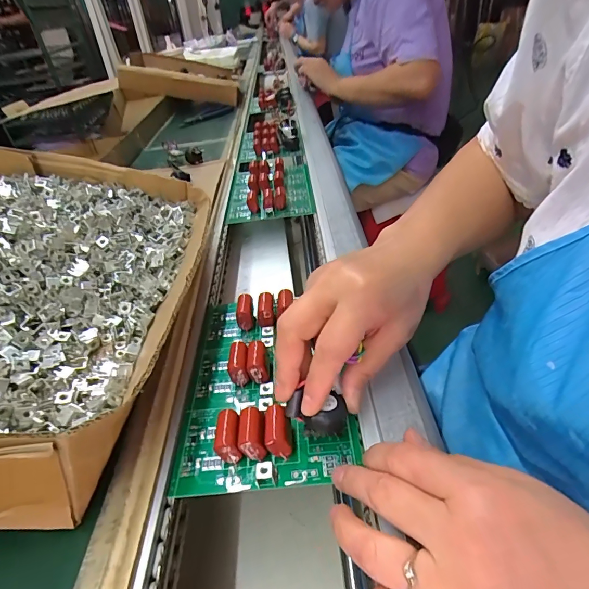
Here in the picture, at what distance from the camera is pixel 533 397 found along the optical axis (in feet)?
0.75

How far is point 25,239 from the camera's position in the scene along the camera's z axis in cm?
35.2

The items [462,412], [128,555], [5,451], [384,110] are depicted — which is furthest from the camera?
[384,110]

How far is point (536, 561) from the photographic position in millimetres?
152

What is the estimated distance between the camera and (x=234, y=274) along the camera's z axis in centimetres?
54.5

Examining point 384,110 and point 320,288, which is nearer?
point 320,288

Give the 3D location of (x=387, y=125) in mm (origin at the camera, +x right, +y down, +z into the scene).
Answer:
(252, -456, 1051)

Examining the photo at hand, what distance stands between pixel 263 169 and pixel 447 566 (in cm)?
58.7

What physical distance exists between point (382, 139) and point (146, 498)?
3.364 ft

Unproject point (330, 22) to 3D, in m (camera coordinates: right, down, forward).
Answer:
(0.189, -1.426, 2.043)

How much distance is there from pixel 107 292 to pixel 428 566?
12.19 inches

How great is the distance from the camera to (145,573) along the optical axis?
207 millimetres

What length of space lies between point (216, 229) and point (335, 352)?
1.056ft

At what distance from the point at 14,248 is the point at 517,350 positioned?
404 millimetres

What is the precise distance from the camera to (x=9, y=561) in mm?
224

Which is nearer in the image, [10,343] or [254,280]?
[10,343]

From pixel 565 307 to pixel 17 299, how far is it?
38.5 centimetres

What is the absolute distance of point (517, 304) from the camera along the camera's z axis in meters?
0.28

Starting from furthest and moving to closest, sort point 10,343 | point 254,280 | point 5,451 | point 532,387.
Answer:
point 254,280 → point 10,343 → point 532,387 → point 5,451

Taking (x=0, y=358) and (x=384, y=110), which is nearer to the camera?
(x=0, y=358)

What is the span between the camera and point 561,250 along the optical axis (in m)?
0.23

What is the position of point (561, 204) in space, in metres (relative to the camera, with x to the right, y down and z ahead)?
(0.165, -0.055, 0.241)

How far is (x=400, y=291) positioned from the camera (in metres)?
0.24
